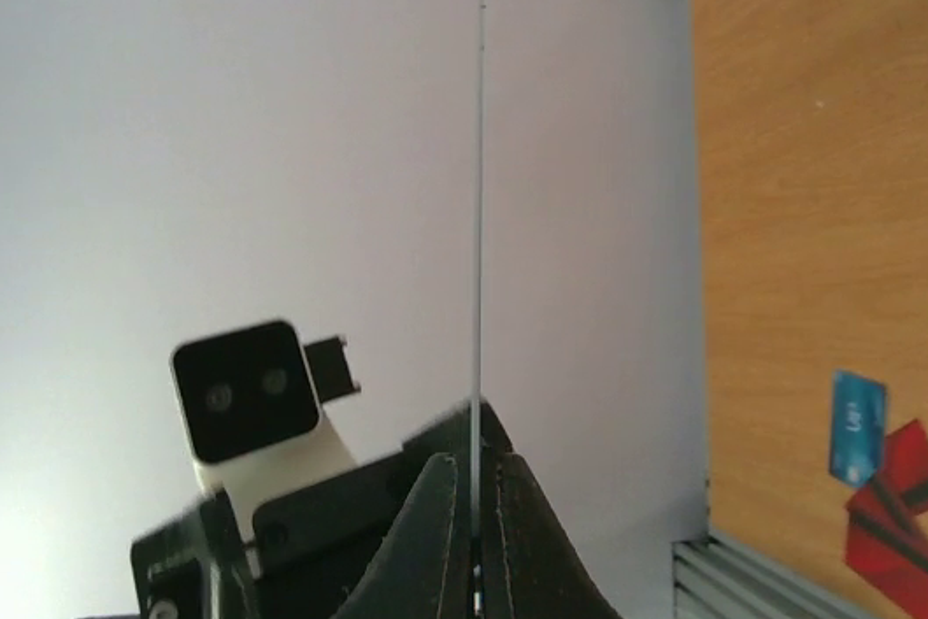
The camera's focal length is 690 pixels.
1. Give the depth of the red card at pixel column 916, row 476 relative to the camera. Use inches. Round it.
18 in or so.
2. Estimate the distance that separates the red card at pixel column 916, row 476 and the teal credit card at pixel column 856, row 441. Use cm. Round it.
Straight line: 6 cm.
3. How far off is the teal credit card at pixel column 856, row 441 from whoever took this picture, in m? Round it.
0.52 m.
